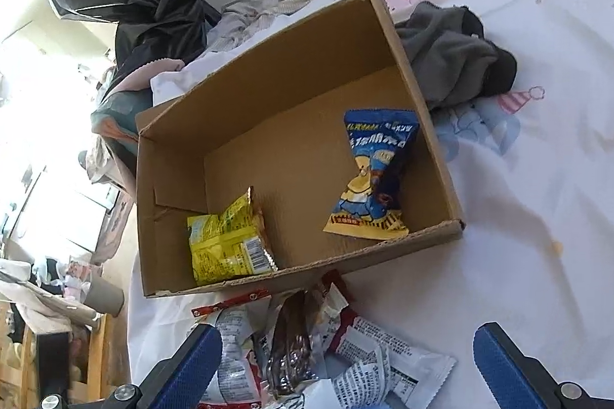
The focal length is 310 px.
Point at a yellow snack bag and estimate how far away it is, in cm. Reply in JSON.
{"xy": [226, 240], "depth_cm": 28.2}
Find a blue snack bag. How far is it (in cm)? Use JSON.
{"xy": [374, 175], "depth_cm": 22.2}
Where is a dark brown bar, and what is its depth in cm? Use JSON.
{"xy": [288, 346], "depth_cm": 20.7}
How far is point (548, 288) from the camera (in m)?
0.17
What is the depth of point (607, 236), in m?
0.16
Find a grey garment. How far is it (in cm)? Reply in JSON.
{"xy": [455, 47], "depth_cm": 24.2}
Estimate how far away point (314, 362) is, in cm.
18.5
